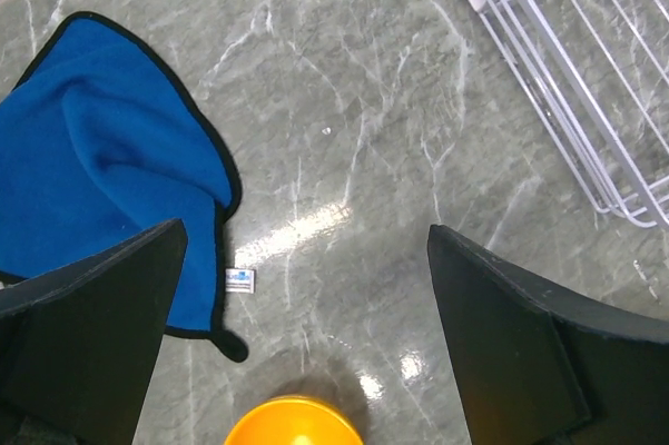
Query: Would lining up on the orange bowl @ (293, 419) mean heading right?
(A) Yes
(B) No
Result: (B) No
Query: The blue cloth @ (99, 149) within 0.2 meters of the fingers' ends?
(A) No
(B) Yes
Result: (A) No
